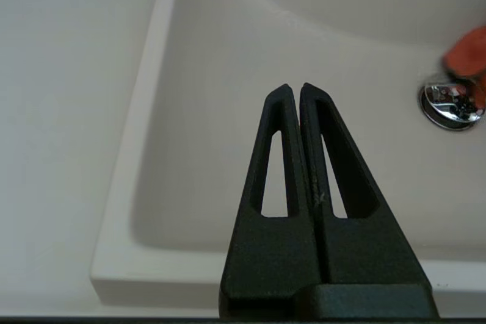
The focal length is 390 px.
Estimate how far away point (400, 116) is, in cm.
42.4
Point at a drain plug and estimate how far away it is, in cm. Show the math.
Location: (452, 100)
Edges: (419, 95), (484, 112)
Span in pixels = sqrt((484 - 419)**2 + (112 - 95)**2) = 67 px
Physical span ~ 7.1 cm
Depth = focal length * physical span / span in pixels = 390 * 7.1 / 67 = 41.3 cm
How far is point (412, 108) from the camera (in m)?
0.432
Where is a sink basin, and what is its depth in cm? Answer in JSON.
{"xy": [332, 5], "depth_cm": 44.2}
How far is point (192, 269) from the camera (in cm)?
19.3
